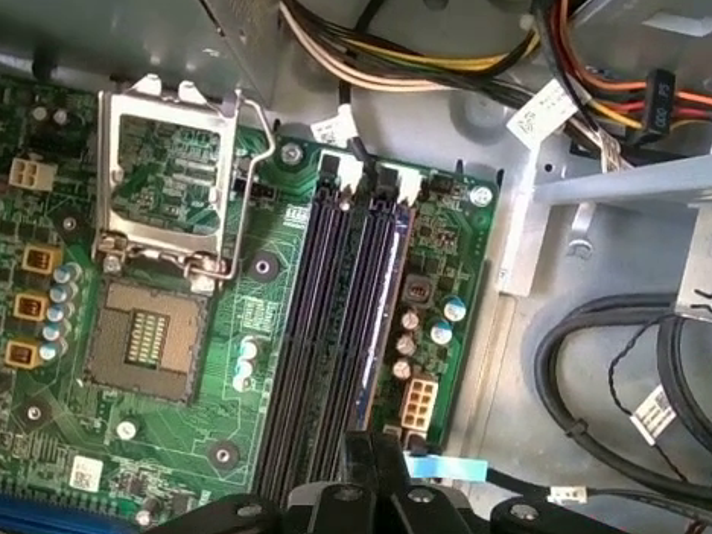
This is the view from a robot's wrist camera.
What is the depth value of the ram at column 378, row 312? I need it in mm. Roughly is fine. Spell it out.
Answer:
Two hundred two millimetres
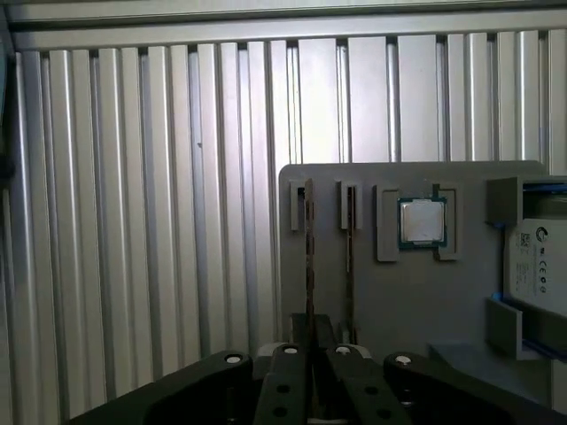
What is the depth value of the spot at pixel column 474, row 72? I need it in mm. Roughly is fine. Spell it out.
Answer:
Two hundred seventy-two millimetres
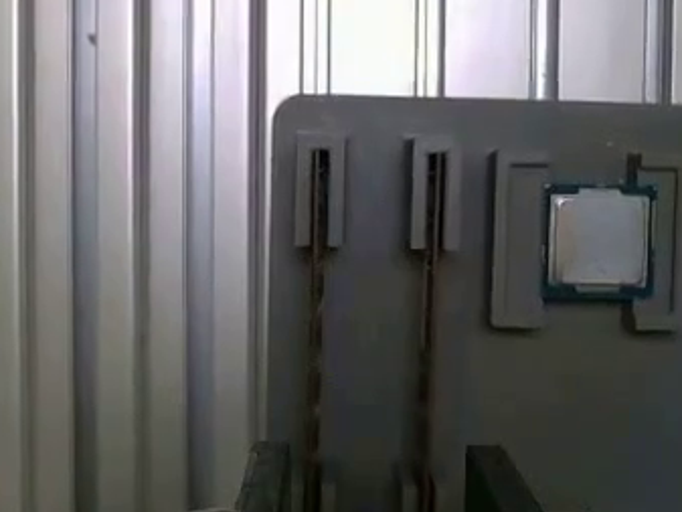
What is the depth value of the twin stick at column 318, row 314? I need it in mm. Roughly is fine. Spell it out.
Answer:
Two hundred sixty-seven millimetres
